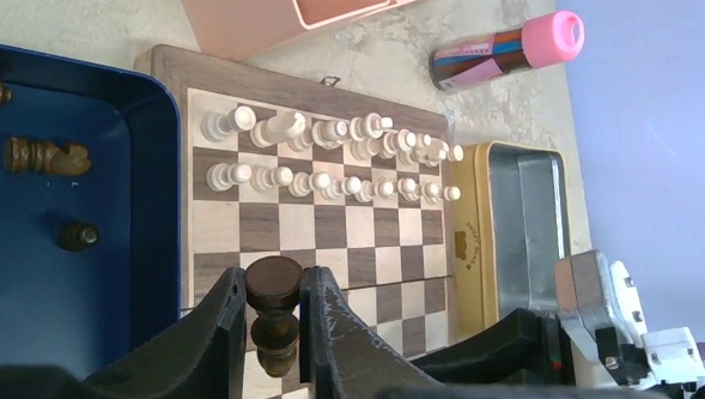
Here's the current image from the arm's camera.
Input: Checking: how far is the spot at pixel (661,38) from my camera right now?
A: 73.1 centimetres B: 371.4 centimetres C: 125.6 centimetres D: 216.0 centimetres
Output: A: 73.1 centimetres
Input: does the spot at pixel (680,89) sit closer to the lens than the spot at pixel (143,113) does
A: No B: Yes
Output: A: No
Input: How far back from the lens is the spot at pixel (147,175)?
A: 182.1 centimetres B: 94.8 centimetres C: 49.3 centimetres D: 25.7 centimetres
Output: D: 25.7 centimetres
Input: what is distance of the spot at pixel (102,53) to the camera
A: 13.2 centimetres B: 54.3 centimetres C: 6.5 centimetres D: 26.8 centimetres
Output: D: 26.8 centimetres
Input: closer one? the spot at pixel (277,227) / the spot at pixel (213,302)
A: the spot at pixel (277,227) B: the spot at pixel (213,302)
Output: B: the spot at pixel (213,302)
